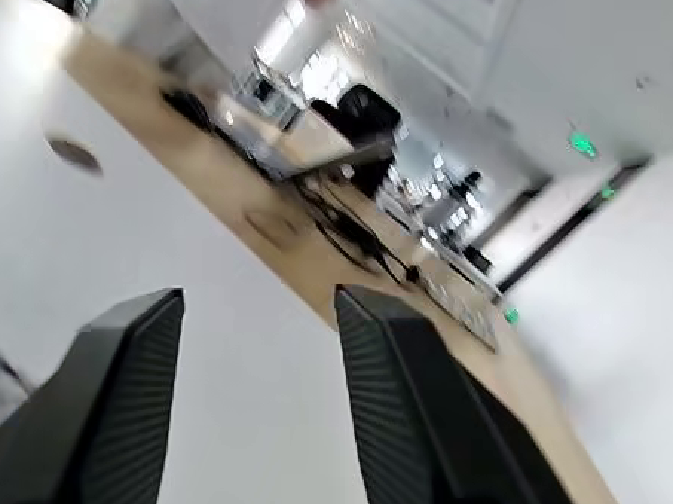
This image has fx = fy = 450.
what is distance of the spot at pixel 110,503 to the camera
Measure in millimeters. Maybe 60 millimeters.
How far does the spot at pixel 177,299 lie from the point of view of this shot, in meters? About 0.094 meters.
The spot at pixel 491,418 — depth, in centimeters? Looks like 6.5 centimeters.
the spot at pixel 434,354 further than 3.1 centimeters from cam yep
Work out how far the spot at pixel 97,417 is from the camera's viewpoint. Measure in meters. 0.057 meters from the camera.
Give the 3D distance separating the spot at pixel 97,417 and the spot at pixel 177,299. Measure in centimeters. My estimate is 3.9 centimeters.
